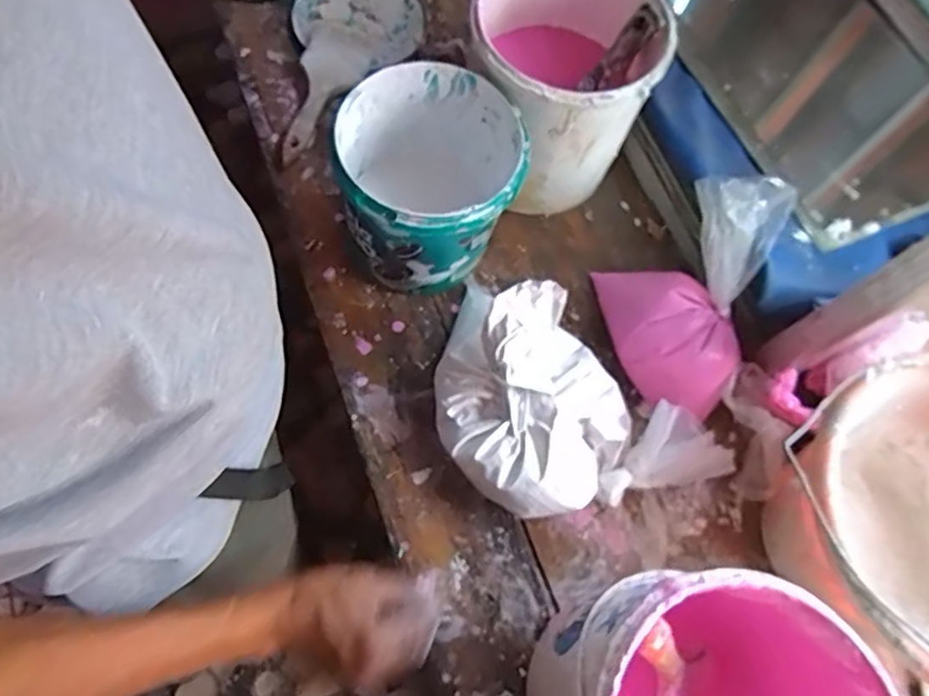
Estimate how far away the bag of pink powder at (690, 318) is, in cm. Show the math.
Edges: (729, 178), (651, 403)
Physical size ≈ 22.5 cm
Size in the image = √((729 - 651)² + (403 - 178)²) = 238 px
Focal length ≈ 670 px
Distance from the camera = focal length × physical size / size in the image = 670 × 22.5 / 238 = 63.3 cm
